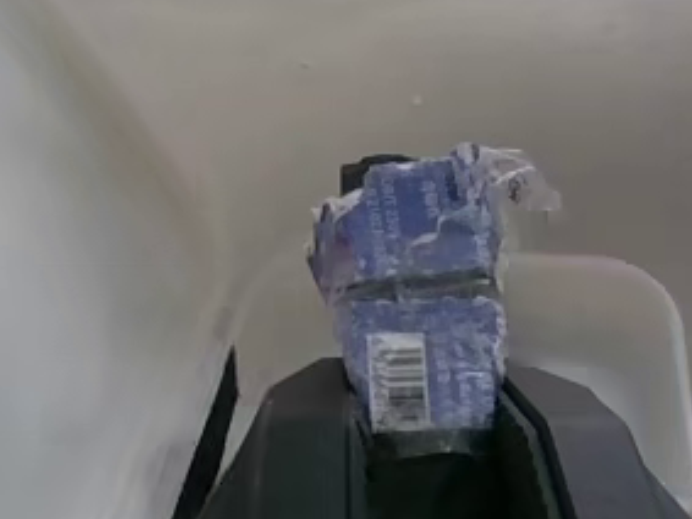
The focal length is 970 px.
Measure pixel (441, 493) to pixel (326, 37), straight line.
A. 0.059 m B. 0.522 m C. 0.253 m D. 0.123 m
C
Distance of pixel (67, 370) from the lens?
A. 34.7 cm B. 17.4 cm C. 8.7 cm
B
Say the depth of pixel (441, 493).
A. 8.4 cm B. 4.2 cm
A
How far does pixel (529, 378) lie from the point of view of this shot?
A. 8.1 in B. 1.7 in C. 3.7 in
C
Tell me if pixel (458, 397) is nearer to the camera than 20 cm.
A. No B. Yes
B
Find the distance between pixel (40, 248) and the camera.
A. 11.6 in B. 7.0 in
B
